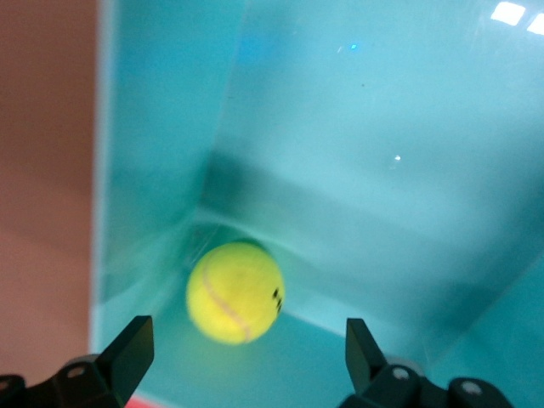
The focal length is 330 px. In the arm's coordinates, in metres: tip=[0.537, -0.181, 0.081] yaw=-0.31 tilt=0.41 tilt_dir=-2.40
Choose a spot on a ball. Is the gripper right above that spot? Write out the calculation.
Ball: pixel (235, 292)
Spot straight below the gripper: (281, 239)
Gap right in the image ≈ -0.021 m
Gap up in the image ≈ -0.013 m
Image right, in the arm's axes = (cos(yaw), sin(yaw)) = (cos(-0.31), sin(-0.31)) = (0.952, -0.305)
Image up, in the arm's axes = (-sin(yaw), cos(yaw)) = (0.305, 0.952)
Move = gap right × image right + gap up × image up = -0.021 × (0.952, -0.305) + (-0.013) × (0.305, 0.952) = (-0.024, -0.006) m
Goal = tip + move = (0.537, -0.181) + (-0.024, -0.006) = (0.513, -0.187) m
Distance to move = √((-0.024)² + (-0.006)²) = 0.025 m
Lined up (within 0.02 m)? 0.025 ≥ 0.02, so no
